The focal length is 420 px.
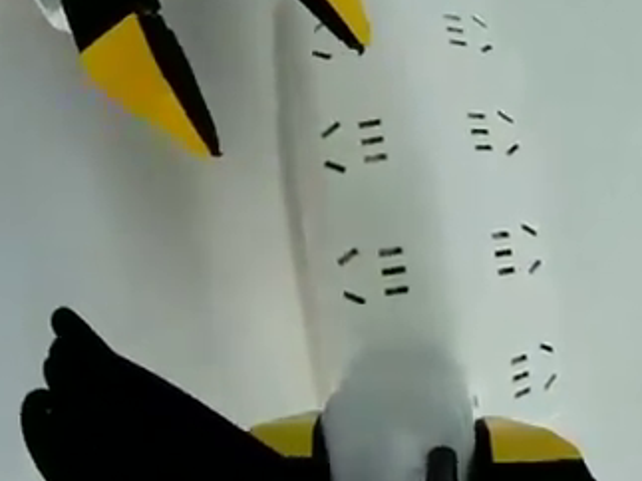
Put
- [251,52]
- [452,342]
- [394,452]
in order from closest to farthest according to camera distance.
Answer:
[394,452] → [452,342] → [251,52]

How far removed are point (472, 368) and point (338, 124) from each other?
0.340 feet

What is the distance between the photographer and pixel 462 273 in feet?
0.481

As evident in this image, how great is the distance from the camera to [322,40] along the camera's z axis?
156 millimetres

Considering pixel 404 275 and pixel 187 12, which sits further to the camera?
pixel 187 12

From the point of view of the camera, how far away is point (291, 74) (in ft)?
0.538

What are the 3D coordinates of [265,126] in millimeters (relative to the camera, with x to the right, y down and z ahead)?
(-26, -50, 180)

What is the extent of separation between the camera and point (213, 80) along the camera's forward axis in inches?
7.13

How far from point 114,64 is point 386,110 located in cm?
9.7

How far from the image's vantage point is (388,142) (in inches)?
5.88

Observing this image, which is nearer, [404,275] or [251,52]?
[404,275]

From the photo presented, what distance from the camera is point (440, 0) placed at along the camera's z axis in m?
0.162

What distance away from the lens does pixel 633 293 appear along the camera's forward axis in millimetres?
175

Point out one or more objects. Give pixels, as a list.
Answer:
- small white block charger (396, 420)

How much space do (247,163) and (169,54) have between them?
0.074 m

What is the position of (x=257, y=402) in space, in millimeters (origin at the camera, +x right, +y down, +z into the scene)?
(-29, 67, 168)

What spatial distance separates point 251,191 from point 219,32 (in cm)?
8.2

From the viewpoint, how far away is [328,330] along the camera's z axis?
0.510 ft
